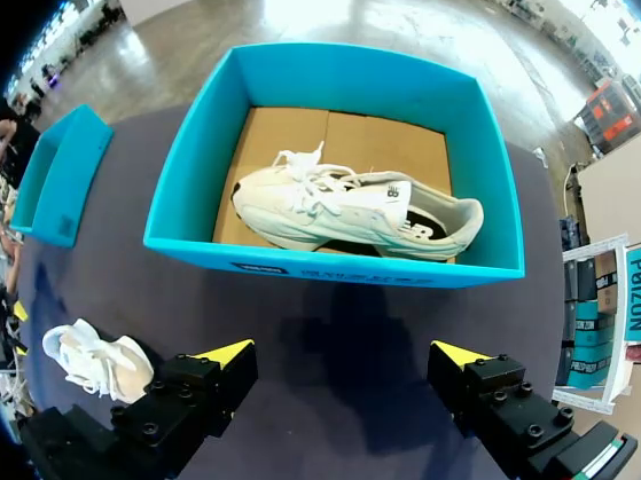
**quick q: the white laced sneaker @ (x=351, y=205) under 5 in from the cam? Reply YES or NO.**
NO

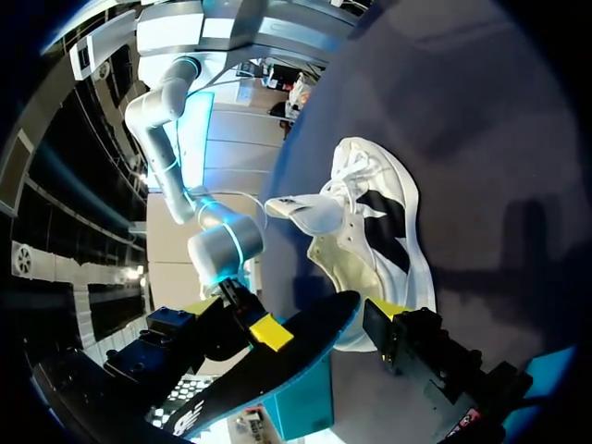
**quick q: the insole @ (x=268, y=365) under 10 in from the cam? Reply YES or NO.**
YES

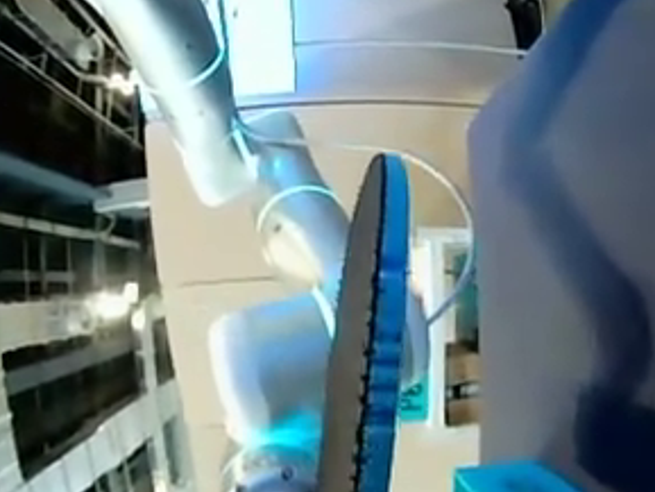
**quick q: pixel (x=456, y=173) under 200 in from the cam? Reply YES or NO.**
YES

